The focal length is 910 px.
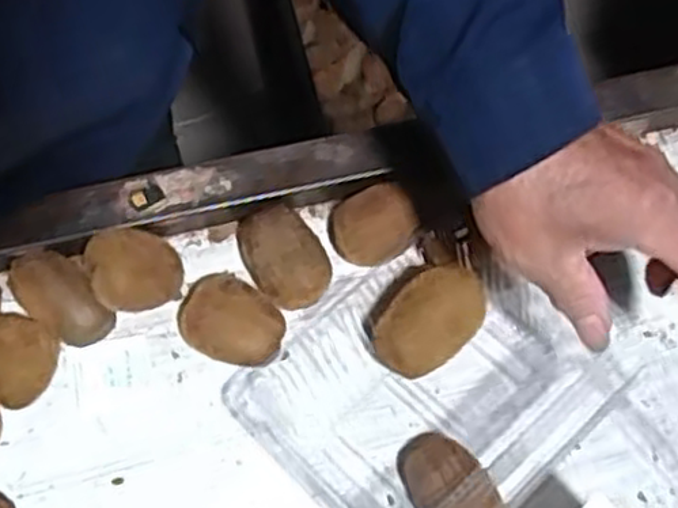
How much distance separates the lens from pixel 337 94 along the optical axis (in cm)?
128.6

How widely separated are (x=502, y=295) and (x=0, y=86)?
1.033ft

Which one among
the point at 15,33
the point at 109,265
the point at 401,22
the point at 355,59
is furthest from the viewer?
the point at 355,59

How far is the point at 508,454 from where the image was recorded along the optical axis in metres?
0.515

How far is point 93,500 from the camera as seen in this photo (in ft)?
1.590

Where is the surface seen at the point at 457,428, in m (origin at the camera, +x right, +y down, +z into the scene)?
(0.066, 0.098, 0.513)

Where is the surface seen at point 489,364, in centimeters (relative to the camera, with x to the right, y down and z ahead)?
(8.7, 6.4, 52.7)

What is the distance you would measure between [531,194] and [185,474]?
242mm

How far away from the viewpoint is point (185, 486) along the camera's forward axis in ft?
1.608

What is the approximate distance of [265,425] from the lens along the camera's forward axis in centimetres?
50.4

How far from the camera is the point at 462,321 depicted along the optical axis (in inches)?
19.15

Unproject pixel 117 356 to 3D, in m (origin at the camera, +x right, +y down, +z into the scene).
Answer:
(-0.126, 0.058, 0.509)

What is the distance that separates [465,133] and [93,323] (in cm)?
23.0

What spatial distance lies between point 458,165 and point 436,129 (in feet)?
0.061

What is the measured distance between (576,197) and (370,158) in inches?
6.45

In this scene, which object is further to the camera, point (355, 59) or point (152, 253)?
point (355, 59)

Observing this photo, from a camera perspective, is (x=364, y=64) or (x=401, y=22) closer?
(x=401, y=22)

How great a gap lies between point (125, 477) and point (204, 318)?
3.82 inches

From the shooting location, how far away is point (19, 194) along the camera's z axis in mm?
493

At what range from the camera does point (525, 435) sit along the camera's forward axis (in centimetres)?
51.8

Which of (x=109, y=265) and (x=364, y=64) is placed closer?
(x=109, y=265)

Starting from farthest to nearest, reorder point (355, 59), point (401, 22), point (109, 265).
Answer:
1. point (355, 59)
2. point (109, 265)
3. point (401, 22)

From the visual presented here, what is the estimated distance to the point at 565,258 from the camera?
1.335ft
